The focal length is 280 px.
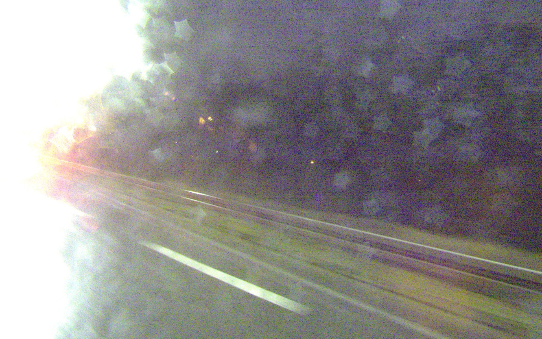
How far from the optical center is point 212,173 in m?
22.5

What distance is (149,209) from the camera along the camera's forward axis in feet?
27.3

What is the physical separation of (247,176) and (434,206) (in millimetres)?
12698

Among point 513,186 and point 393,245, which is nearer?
point 393,245

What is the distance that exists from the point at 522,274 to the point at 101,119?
2239 cm

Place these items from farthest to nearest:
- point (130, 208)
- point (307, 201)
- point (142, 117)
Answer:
point (142, 117), point (307, 201), point (130, 208)

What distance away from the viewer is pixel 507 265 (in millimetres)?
7180

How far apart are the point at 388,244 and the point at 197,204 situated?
5294 mm

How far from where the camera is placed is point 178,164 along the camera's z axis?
2376 cm

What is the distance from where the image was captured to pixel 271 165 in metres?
21.3

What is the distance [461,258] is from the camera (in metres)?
7.30

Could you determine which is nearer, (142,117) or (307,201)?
(307,201)

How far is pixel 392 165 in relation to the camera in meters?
13.4

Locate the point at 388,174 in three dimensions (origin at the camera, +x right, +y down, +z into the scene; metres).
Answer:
(6.38, -0.13, 15.23)

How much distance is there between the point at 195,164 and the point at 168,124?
50.5 feet

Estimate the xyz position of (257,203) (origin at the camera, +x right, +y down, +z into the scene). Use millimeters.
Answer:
(-712, 1205, 13278)

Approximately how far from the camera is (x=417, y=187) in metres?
13.4

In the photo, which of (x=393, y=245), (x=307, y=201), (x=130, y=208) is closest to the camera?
(x=393, y=245)

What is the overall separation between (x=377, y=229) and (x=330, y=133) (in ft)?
31.5

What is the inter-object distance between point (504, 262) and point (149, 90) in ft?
41.1

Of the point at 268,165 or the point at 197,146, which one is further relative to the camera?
the point at 197,146

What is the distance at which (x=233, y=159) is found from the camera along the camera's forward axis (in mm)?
22858

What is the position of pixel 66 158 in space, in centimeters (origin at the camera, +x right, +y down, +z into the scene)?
(-1360, -120, 1840)
